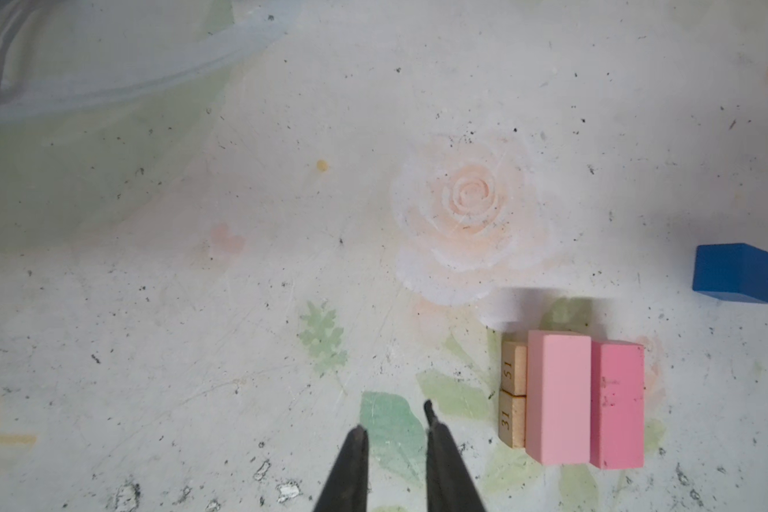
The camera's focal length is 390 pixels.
Query: Looking at the light pink brick at (558, 370), how wide is it (cm)? Just the number.
Result: 3.3
Query: What distance separates the small blue block from the camera (cm)? Just the number.
Result: 24.2
Query: Can you measure the small blue block at (735, 269) to the light pink brick at (558, 370) (cm)? Just the number.
Result: 14.1
